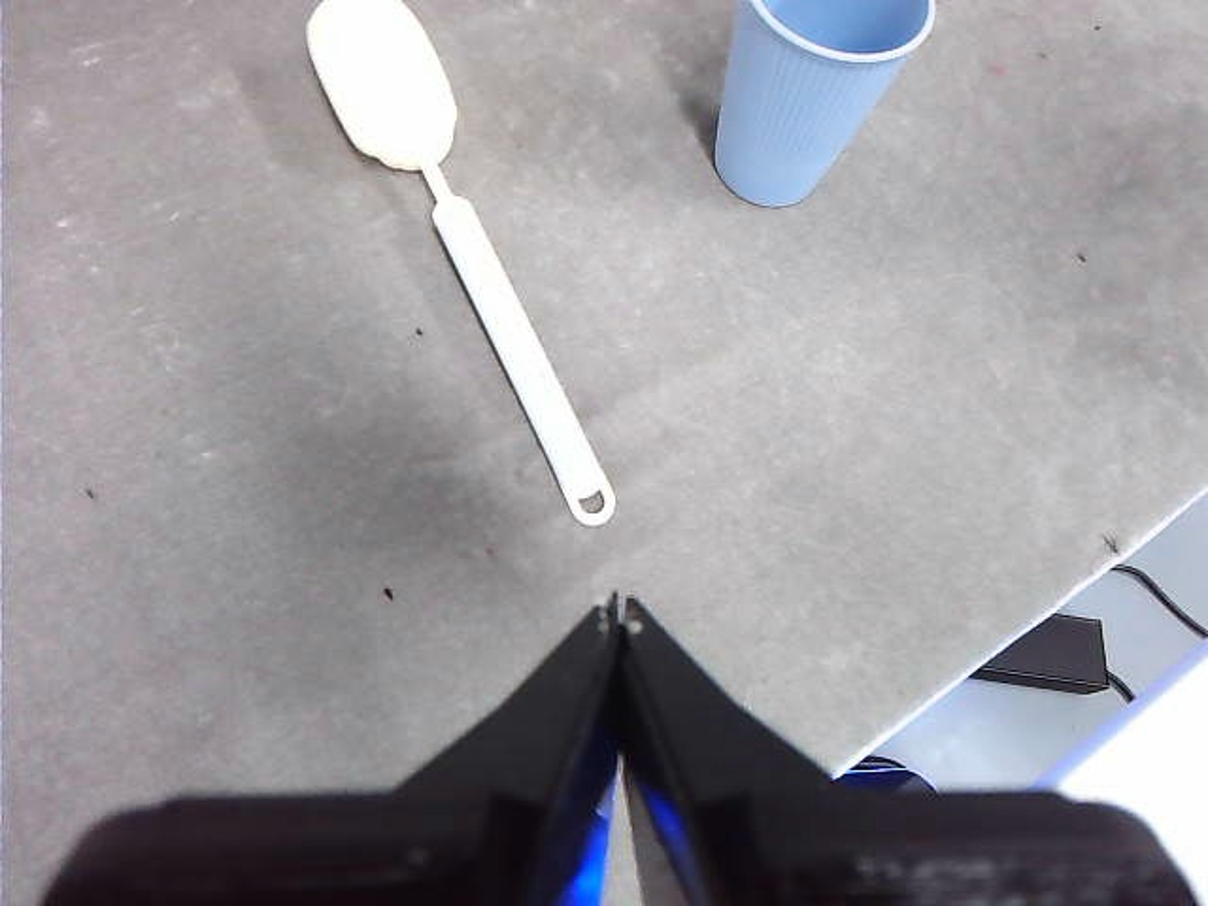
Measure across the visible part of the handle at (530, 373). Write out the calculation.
Actual size ~ 17.1 cm
Opposite edges: (442, 192), (603, 523)
Size in pixels = sqrt((603 - 442)**2 + (523 - 192)**2) = 368 px
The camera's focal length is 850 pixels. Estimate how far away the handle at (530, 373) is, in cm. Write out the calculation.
Depth = focal length * actual size / size in pixels = 850 * 17.1 / 368 = 39.5 cm
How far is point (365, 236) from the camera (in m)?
0.403
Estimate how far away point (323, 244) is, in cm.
39.8
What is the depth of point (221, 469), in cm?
34.9
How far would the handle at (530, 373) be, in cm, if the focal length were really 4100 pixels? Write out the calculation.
Depth = focal length * actual size / size in pixels = 4100 * 17.1 / 368 = 190.5 cm
